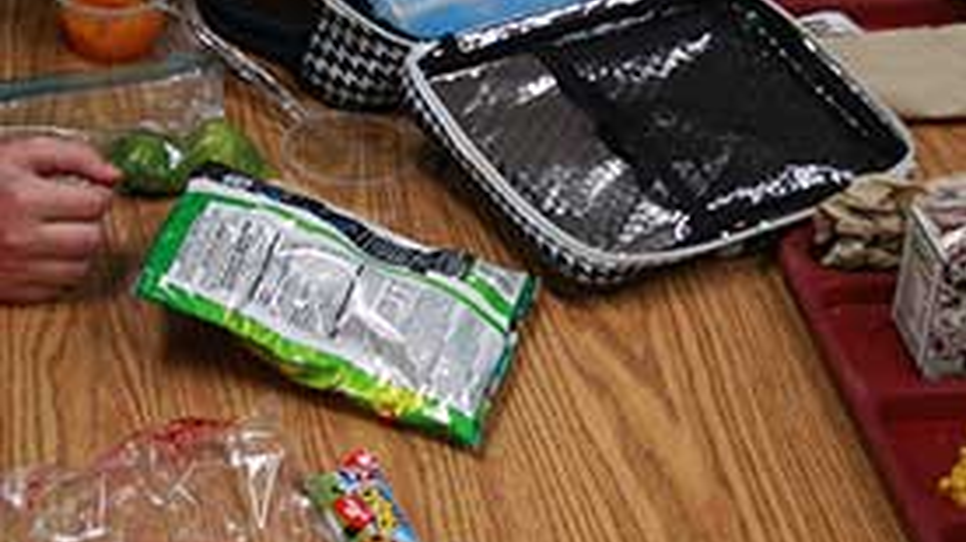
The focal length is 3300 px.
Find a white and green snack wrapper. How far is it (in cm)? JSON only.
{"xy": [341, 302], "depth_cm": 144.9}
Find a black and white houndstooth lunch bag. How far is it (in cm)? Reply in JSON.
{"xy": [547, 78], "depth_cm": 159.2}
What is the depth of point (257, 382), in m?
1.445
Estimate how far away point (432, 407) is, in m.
1.422
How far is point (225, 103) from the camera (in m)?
1.609
